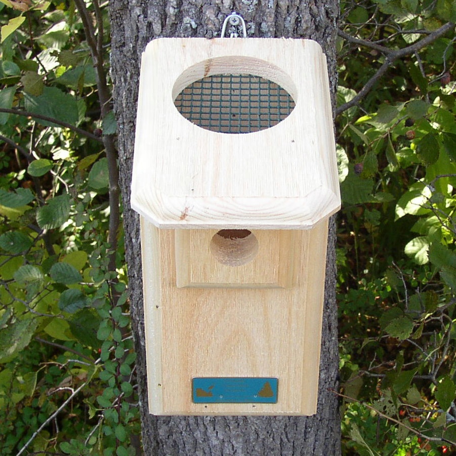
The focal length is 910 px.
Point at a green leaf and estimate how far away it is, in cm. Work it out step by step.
Location: (53, 106)
Edges: (24, 98), (77, 112)
Size in the image = √((77 − 24)² + (112 − 98)²) = 55 px
Physical size ≈ 6.7 cm
Depth = focal length × physical size / size in the image = 910 × 6.7 / 55 = 110.9 cm
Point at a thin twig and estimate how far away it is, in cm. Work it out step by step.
Location: (50, 419)
Edges: (15, 455), (86, 381)
Size in the image = √((86 − 15)² + (455 − 381)²) = 103 px
Physical size ≈ 12.8 cm
Depth = focal length × physical size / size in the image = 910 × 12.8 / 103 = 113.1 cm
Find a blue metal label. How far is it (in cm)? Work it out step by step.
Location: (235, 390)
Edges: (193, 390), (277, 390)
Size in the image = 277 − 193 = 84 px
Physical size ≈ 8.2 cm
Depth = focal length × physical size / size in the image = 910 × 8.2 / 84 = 88.8 cm
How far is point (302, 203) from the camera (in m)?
0.734
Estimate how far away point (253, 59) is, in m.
0.836
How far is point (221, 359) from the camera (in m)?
0.874
